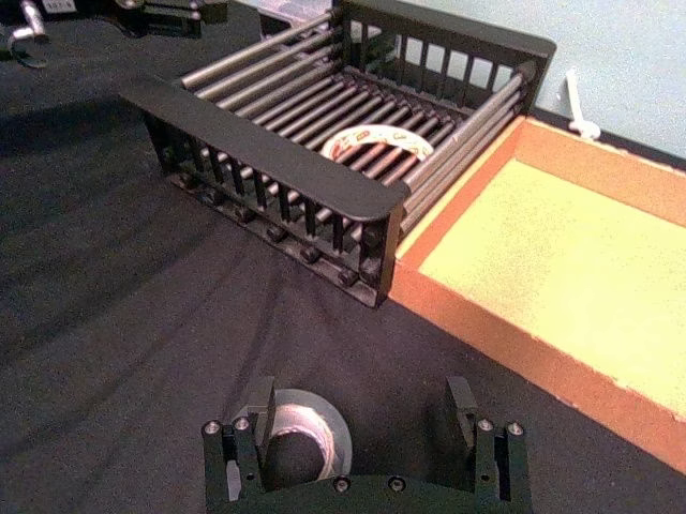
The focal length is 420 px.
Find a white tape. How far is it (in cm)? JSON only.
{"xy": [375, 140], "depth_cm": 36.3}
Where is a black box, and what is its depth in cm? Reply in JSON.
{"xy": [269, 145], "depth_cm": 23.5}
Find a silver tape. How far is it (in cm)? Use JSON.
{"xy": [309, 432], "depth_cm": 20.5}
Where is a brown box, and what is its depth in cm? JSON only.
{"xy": [557, 354], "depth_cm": 20.8}
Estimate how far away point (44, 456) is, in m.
0.207
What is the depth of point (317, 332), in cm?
25.5
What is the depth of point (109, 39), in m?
0.549
